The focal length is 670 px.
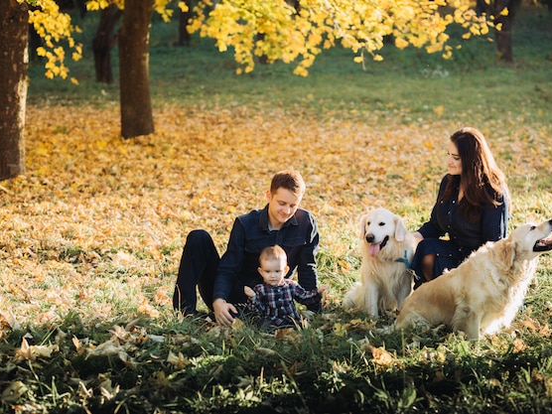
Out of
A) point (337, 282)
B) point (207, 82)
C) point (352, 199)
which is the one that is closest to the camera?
point (337, 282)

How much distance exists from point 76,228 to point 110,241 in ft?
2.04

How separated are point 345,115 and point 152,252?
1020cm

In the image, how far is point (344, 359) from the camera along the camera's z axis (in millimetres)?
3918

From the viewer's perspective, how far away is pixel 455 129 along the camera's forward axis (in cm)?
1495

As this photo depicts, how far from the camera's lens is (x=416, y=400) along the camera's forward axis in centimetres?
343

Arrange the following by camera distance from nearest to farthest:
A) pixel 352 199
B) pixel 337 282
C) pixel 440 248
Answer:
pixel 440 248
pixel 337 282
pixel 352 199

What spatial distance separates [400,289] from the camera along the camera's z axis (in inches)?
212

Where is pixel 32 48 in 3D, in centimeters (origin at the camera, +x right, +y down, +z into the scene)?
(-880, -574, 2413)

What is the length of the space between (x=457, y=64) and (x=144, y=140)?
1516cm

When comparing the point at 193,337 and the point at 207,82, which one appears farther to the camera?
the point at 207,82

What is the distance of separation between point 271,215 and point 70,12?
33.6 metres

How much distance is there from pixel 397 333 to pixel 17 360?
2396 mm

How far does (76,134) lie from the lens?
44.5 feet

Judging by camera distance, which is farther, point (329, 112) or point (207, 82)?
point (207, 82)

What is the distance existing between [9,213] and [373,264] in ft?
17.2

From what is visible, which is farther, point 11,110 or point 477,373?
point 11,110

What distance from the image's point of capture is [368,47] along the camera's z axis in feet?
32.0

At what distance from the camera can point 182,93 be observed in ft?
63.4

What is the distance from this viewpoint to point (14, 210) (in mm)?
8719

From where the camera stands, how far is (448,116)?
16434mm

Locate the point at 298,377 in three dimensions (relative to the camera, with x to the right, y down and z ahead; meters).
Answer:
(0.13, 0.96, 3.73)

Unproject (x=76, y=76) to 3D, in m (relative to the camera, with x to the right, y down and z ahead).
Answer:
(-6.73, -4.40, 22.58)
